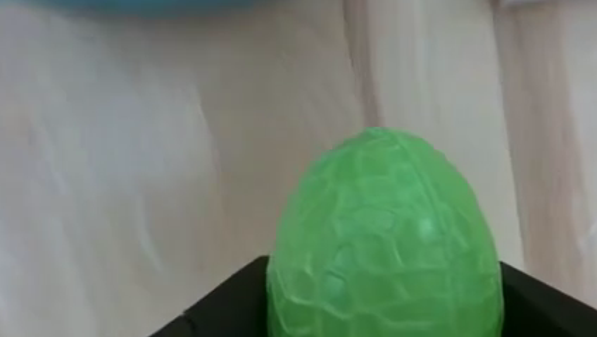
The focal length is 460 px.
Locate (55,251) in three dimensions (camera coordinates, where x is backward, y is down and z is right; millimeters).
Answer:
(-139, 25, -71)

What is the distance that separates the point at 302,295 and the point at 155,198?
0.249 feet

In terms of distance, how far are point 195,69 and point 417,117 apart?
68 mm

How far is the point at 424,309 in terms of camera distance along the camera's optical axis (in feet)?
0.24

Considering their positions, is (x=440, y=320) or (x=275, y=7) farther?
(x=275, y=7)

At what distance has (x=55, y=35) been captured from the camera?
136 mm

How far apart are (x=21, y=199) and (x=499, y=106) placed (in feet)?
0.48

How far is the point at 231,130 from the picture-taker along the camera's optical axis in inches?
5.52

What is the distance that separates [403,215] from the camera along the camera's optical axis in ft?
0.25

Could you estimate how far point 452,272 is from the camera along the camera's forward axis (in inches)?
2.91

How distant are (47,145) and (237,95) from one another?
55 millimetres

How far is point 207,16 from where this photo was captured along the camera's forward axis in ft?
0.45

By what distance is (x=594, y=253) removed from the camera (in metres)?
0.15

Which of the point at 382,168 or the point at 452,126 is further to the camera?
the point at 452,126

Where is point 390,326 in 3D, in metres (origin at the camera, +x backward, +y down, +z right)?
(-0.072, 0.026, 0.015)

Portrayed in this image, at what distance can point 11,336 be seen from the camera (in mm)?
140

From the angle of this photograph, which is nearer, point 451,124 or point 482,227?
point 482,227

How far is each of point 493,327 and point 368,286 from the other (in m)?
0.03

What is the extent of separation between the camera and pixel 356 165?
0.08 meters

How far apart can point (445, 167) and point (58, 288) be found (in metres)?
0.12

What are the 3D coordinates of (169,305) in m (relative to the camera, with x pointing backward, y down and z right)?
(-0.142, 0.042, -0.039)
